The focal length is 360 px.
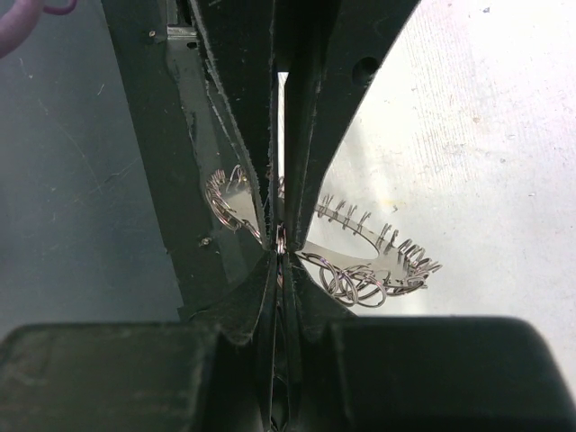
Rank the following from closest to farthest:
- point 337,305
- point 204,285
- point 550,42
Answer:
point 337,305 → point 550,42 → point 204,285

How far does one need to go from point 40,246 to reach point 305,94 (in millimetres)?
510

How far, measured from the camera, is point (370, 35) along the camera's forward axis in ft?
0.301

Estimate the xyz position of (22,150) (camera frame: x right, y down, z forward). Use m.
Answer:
(-0.353, -0.086, 0.470)

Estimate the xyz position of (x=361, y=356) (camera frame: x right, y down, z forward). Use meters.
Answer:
(0.007, 0.013, 0.031)

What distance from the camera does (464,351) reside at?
0.031 m

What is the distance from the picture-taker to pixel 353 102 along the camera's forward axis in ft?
0.355

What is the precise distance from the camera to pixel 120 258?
0.440 metres

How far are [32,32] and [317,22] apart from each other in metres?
0.520

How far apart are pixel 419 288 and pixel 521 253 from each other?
93mm

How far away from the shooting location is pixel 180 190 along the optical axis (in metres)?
0.405

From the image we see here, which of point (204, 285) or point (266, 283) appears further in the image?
point (204, 285)

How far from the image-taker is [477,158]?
31.7 cm

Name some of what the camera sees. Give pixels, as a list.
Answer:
- keyring [396, 259]

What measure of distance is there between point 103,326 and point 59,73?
0.523 metres

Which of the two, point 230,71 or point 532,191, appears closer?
point 230,71

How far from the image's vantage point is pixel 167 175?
16.08 inches

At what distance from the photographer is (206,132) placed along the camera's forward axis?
1.282 feet
